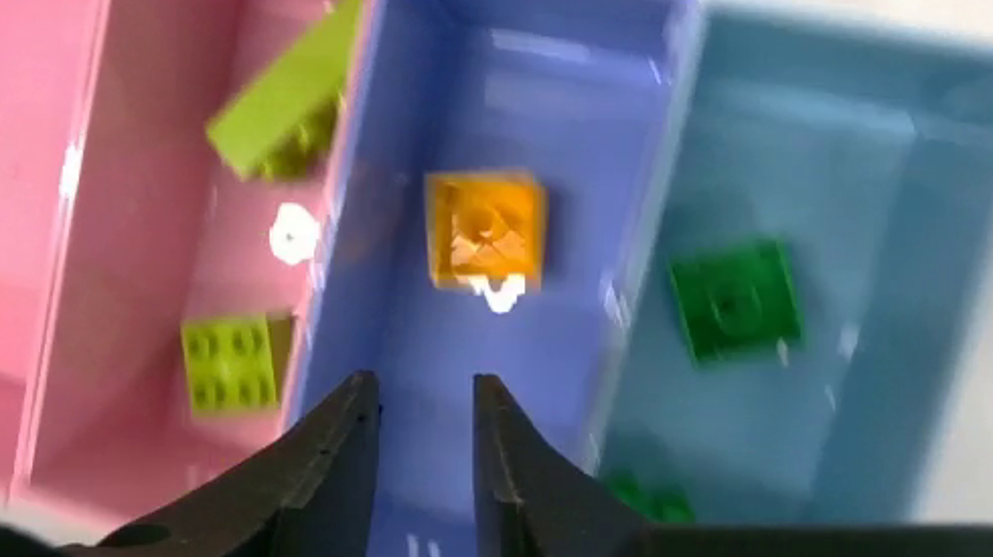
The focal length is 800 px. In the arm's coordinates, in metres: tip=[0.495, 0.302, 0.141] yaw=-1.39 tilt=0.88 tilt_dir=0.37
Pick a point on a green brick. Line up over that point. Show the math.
Green brick: pixel (734, 294)
Spot straight below the gripper: (515, 344)
Offset right in the picture: about 0.066 m
Offset up in the picture: about 0.016 m
Picture right, in the arm's axes = (cos(yaw), sin(yaw)) = (cos(-1.39), sin(-1.39)) = (0.180, -0.984)
Picture up, in the arm's axes = (-sin(yaw), cos(yaw)) = (0.984, 0.180)
Move = offset right * picture right + offset up * picture up = 0.066 * (0.180, -0.984) + 0.016 * (0.984, 0.180) = (0.028, -0.062) m
Target = tip + move = (0.495, 0.302) + (0.028, -0.062) = (0.523, 0.240) m
Distance to move = sqrt(0.028^2 + (-0.062)^2) = 0.068 m
Lined up before moving (within 0.02 m)? 0.068 >= 0.02, so no
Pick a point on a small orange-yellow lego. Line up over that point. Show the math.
Small orange-yellow lego: pixel (487, 215)
Spot straight below the gripper: (515, 344)
Offset right in the picture: about -0.004 m
Offset up in the picture: about 0.040 m
Picture right, in the arm's axes = (cos(yaw), sin(yaw)) = (cos(-1.39), sin(-1.39)) = (0.180, -0.984)
Picture up, in the arm's axes = (-sin(yaw), cos(yaw)) = (0.984, 0.180)
Move = offset right * picture right + offset up * picture up = -0.004 * (0.180, -0.984) + 0.040 * (0.984, 0.180) = (0.039, 0.011) m
Target = tip + move = (0.495, 0.302) + (0.039, 0.011) = (0.534, 0.313) m
Distance to move = sqrt(0.039^2 + 0.011^2) = 0.041 m
Lined up before moving (within 0.02 m)? 0.041 >= 0.02, so no
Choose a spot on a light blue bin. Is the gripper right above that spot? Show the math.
Light blue bin: pixel (862, 144)
Spot straight below the gripper: (515, 344)
Offset right in the picture: about 0.104 m
Offset up in the picture: about 0.061 m
Picture right, in the arm's axes = (cos(yaw), sin(yaw)) = (cos(-1.39), sin(-1.39)) = (0.180, -0.984)
Picture up, in the arm's axes = (-sin(yaw), cos(yaw)) = (0.984, 0.180)
Move = offset right * picture right + offset up * picture up = 0.104 * (0.180, -0.984) + 0.061 * (0.984, 0.180) = (0.079, -0.091) m
Target = tip + move = (0.495, 0.302) + (0.079, -0.091) = (0.574, 0.211) m
Distance to move = sqrt(0.079^2 + (-0.091)^2) = 0.121 m
Lined up (within 0.02 m)? 0.121 >= 0.02, so no
